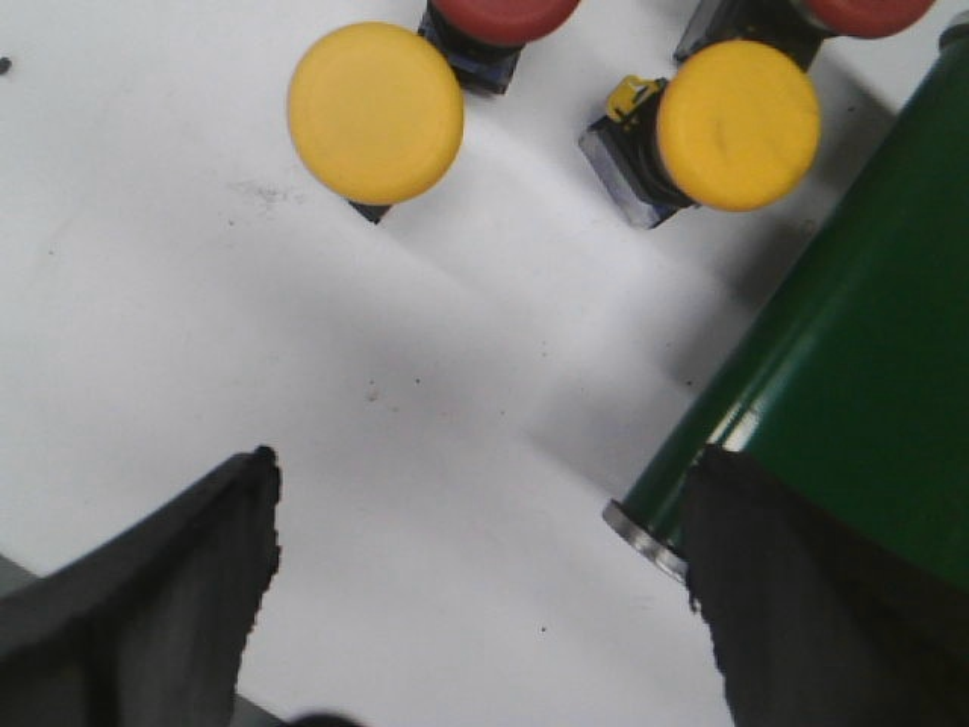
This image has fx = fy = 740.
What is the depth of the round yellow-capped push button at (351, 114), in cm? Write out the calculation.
Actual span ≈ 3.7 cm
Endpoints: (289, 114), (462, 114)
Span in the image = 462 − 289 = 173 px
Depth = focal length × actual span ÷ span in the image = 740 × 3.7 ÷ 173 = 15.8 cm
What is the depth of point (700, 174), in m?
0.171
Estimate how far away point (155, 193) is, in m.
0.227
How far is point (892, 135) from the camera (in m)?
0.191
